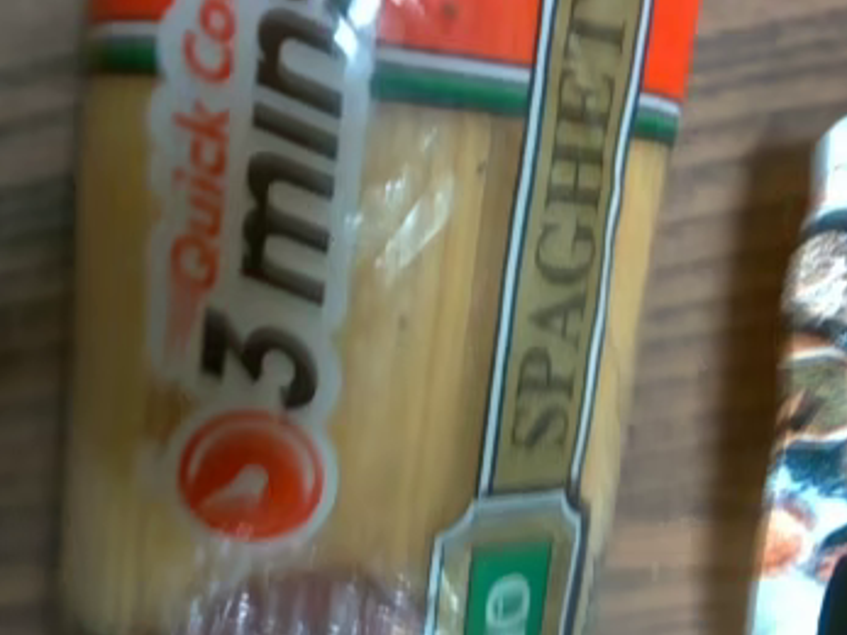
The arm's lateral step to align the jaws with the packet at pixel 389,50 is 0.1 centimetres right.
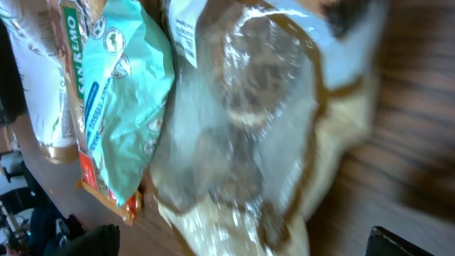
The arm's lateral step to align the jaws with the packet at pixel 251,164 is 0.5 centimetres right.
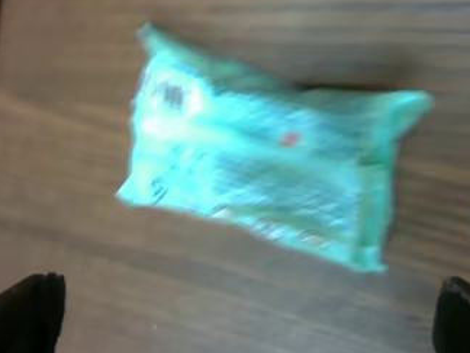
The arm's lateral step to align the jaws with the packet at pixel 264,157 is 0.7 centimetres right.
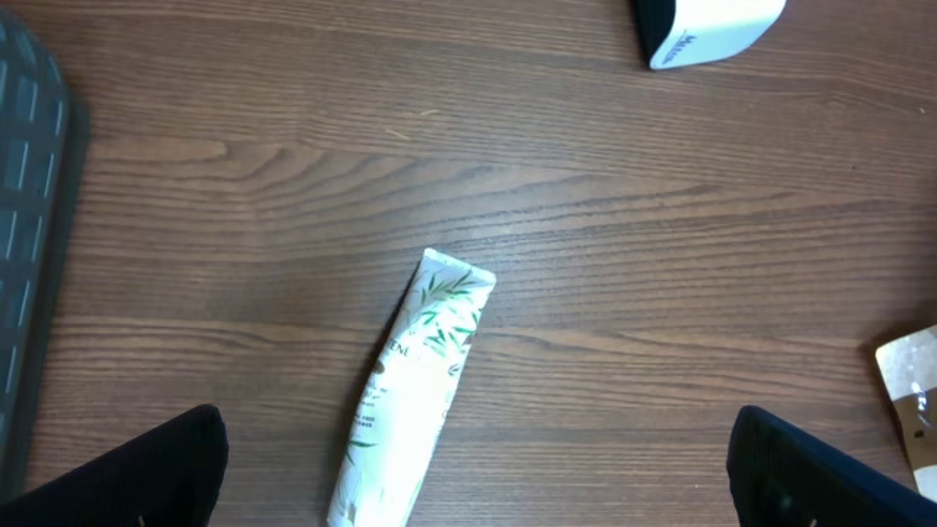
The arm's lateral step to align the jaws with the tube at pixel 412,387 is 3.6 centimetres left.
